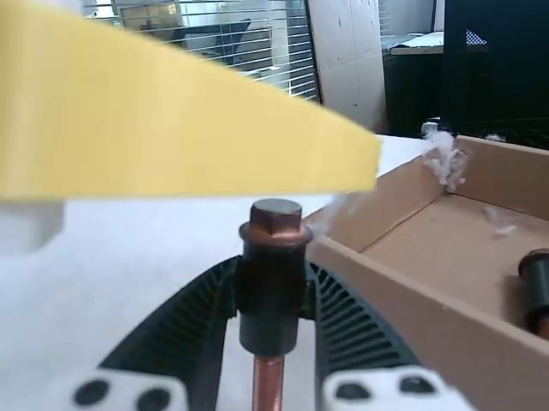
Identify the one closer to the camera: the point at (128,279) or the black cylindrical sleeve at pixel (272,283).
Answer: the black cylindrical sleeve at pixel (272,283)
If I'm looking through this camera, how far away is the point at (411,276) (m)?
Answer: approx. 0.186 m
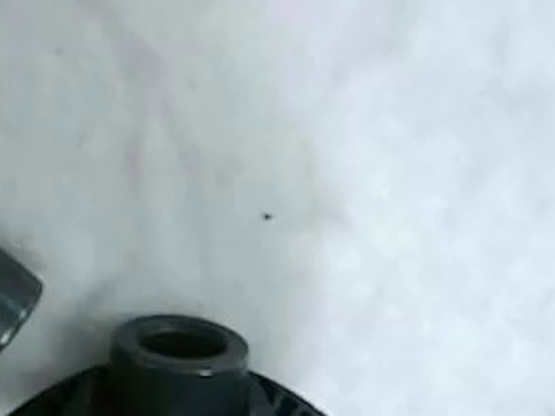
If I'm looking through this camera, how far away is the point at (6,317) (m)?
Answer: approx. 0.102 m
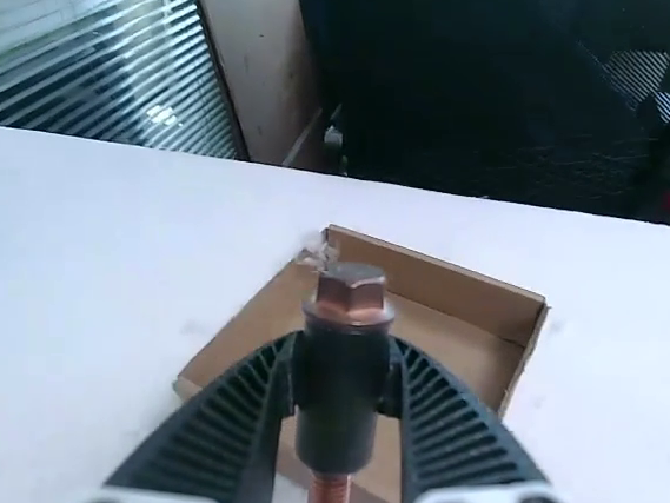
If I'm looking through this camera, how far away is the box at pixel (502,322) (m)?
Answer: approx. 0.324 m
